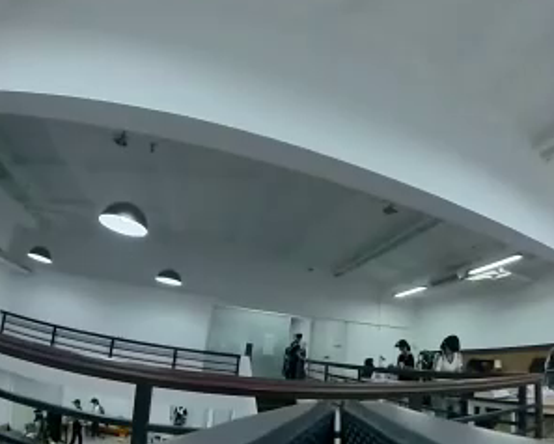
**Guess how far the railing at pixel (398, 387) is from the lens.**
The camera is separated from the railing at pixel (398, 387) by 112.0 centimetres.

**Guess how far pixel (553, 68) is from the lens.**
The camera is separated from pixel (553, 68) by 176.7 centimetres.

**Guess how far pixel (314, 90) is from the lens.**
The camera is separated from pixel (314, 90) by 173.7 centimetres.

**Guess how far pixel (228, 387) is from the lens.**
The camera is separated from pixel (228, 387) by 99.1 centimetres.

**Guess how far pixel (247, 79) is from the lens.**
The camera is separated from pixel (247, 79) by 163.1 centimetres.

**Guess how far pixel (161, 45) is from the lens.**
The camera is separated from pixel (161, 45) by 161.0 centimetres.

